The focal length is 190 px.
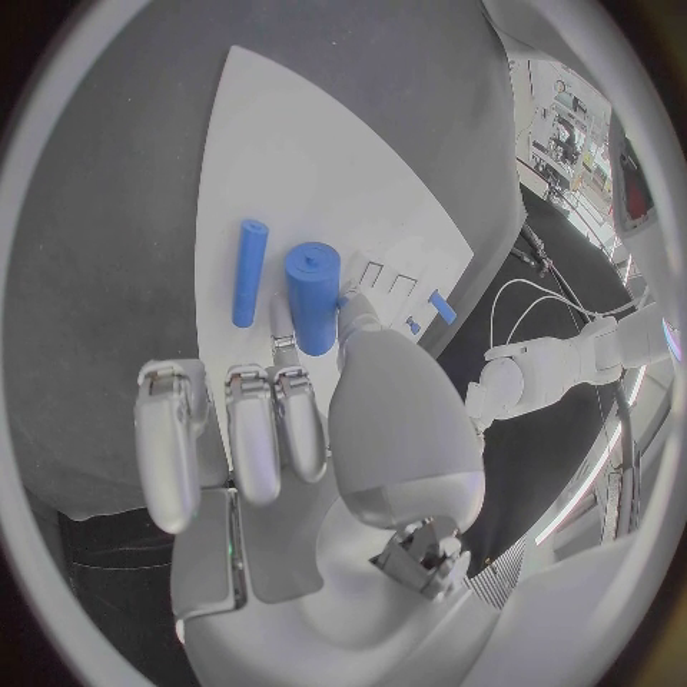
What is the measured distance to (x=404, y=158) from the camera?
0.368 feet

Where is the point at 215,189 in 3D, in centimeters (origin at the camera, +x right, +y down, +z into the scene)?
(-5.7, -5.7, 6.9)

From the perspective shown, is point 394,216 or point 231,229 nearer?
point 231,229

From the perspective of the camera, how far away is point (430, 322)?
1.192ft

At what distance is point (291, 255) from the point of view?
0.345 ft

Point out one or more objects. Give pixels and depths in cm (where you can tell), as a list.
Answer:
- thinner blue rod (251, 271): 8.8 cm
- thick blue cylinder (312, 296)

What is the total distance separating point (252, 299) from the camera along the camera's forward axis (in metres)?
0.101

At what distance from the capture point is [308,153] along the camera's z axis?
82mm

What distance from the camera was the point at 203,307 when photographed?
0.101 m

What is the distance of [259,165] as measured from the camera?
73mm

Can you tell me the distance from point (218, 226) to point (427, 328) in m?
0.389

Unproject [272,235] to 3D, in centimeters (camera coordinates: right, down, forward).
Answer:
(-3.7, -4.9, 10.0)

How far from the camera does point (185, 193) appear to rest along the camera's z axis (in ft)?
0.210

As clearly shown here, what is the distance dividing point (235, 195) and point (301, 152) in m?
0.038

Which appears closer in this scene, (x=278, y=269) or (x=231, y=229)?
(x=231, y=229)

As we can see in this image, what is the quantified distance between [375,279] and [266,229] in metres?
0.107

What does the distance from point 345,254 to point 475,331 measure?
791mm

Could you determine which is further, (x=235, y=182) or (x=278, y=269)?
(x=278, y=269)
